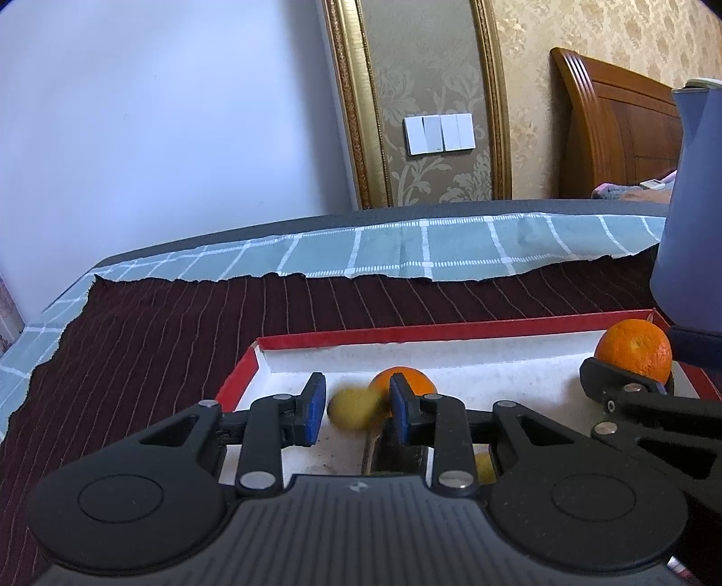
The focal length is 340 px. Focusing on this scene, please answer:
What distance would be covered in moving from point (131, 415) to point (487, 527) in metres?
0.294

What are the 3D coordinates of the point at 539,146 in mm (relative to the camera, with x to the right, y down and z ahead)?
(530, -449, 811)

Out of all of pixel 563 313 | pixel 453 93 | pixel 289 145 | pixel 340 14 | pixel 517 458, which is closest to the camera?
pixel 517 458

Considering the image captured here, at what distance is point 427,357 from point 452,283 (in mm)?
119

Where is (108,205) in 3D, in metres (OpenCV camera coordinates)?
(-0.691, -0.263, 0.726)

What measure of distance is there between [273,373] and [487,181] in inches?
30.23

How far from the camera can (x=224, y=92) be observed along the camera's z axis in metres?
0.660

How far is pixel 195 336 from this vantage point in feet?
1.038

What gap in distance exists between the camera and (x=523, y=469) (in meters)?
0.059

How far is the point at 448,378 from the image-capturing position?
8.84 inches

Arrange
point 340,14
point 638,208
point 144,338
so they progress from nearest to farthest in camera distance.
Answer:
point 144,338
point 638,208
point 340,14

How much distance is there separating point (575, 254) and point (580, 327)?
0.617 feet

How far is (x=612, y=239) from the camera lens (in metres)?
0.361

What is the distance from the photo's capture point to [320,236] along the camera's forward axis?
48.1cm

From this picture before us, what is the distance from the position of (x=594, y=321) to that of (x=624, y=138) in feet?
3.212

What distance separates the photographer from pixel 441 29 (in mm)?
584

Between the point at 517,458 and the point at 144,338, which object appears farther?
the point at 144,338

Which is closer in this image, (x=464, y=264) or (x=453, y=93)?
(x=464, y=264)

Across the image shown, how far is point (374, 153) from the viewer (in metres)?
0.700

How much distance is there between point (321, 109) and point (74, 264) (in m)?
0.867

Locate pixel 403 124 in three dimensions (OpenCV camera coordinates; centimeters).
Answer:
(10.3, -39.9, 69.1)

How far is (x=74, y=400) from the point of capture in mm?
251

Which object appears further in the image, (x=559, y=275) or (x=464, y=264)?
(x=464, y=264)
